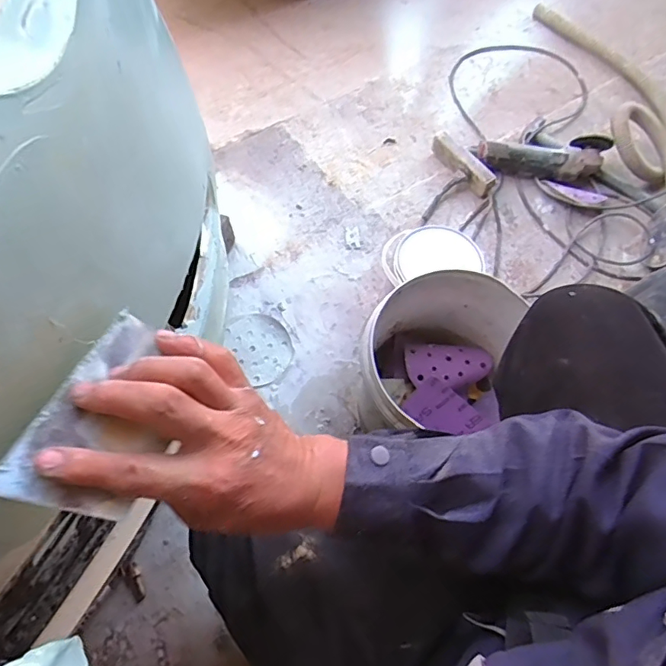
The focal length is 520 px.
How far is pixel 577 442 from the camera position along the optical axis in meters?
0.363

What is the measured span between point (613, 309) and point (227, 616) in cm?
51.9

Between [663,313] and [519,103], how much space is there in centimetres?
85.9

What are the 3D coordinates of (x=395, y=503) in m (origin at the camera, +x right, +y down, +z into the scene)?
(0.044, 0.118, 0.358)

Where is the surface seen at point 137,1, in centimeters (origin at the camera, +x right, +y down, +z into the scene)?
(-15.7, -26.6, 41.4)

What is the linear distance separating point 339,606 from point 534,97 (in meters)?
1.338

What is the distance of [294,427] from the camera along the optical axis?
89.2 centimetres

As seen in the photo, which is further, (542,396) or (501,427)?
(542,396)

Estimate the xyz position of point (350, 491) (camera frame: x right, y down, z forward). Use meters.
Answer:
(0.012, 0.109, 0.353)

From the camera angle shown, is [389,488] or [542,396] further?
[542,396]

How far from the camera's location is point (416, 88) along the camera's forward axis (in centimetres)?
128.9

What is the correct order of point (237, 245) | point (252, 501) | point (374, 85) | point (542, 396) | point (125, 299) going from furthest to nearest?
point (374, 85) > point (237, 245) > point (542, 396) > point (125, 299) > point (252, 501)

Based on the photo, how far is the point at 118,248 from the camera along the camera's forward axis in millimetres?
367

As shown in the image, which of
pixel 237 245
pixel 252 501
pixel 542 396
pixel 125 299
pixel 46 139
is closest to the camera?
pixel 46 139

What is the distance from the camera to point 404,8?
1.542m

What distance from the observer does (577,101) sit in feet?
4.372

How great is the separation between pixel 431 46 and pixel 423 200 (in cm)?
58.5

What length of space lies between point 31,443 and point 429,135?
1156 millimetres

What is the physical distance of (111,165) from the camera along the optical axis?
35.2cm

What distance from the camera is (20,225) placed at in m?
0.276

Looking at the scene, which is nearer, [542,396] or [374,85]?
[542,396]

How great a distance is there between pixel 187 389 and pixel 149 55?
11.42 inches

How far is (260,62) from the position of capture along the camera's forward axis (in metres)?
1.419
